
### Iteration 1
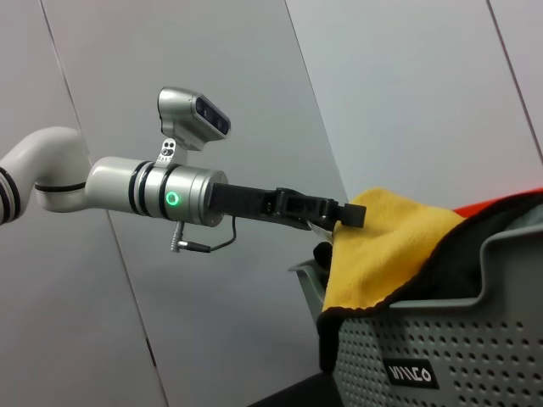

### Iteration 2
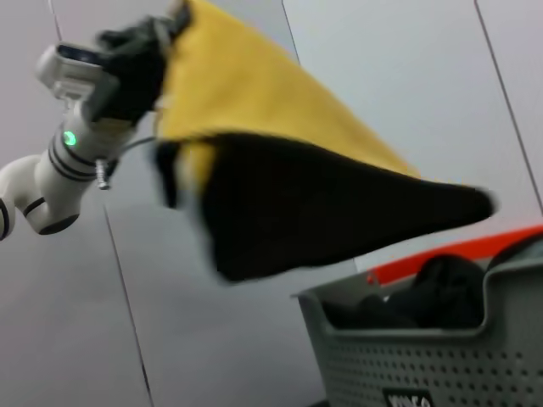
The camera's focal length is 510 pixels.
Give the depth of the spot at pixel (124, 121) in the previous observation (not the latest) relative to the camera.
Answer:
about 74.8cm

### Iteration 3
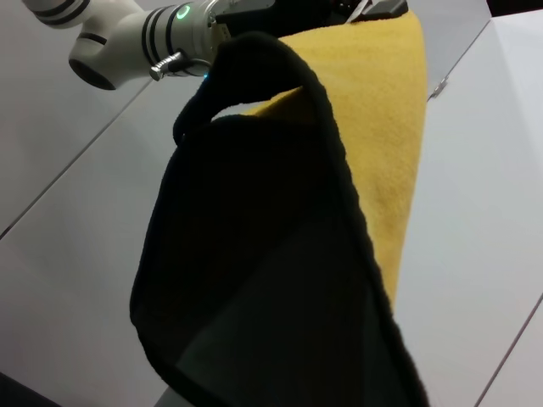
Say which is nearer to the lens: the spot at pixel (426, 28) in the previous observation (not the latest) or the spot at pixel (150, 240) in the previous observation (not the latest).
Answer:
the spot at pixel (426, 28) in the previous observation (not the latest)

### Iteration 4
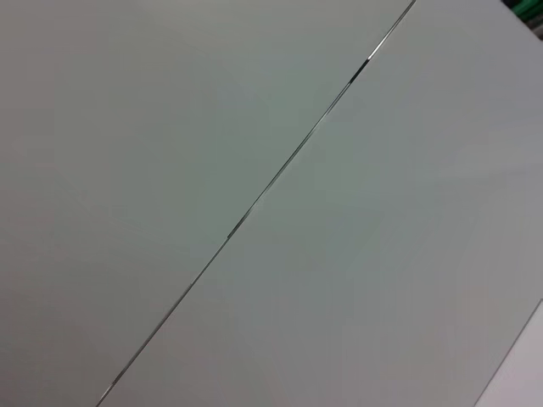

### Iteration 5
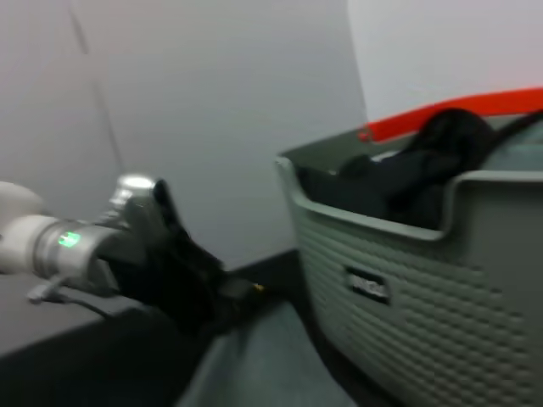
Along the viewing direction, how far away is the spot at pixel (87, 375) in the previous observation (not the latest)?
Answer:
about 56.6cm
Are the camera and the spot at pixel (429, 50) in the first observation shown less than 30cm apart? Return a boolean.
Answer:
false
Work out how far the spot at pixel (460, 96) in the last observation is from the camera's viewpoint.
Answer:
about 63.8cm
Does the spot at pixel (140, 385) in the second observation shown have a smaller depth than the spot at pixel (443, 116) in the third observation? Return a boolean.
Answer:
true
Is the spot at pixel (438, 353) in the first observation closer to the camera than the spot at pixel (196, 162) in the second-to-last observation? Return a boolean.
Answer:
true
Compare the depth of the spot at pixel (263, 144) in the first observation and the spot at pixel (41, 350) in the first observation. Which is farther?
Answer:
the spot at pixel (263, 144) in the first observation
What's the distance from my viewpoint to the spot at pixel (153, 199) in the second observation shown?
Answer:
about 76.3cm
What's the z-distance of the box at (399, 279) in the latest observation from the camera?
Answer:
about 33.9cm
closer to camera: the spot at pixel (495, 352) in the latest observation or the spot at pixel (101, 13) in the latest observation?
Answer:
the spot at pixel (495, 352) in the latest observation
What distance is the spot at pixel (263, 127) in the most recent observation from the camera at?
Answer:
about 77.1cm
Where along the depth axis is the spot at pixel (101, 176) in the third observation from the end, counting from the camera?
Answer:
about 66.0cm
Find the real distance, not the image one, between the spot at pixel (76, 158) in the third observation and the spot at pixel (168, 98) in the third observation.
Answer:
about 14.2cm
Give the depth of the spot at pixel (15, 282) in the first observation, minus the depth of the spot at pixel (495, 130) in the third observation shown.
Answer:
-10.3cm
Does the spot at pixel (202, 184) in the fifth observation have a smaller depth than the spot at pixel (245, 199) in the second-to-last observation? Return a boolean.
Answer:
false
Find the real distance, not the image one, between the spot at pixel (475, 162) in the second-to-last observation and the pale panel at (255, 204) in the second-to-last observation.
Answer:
about 28.6cm
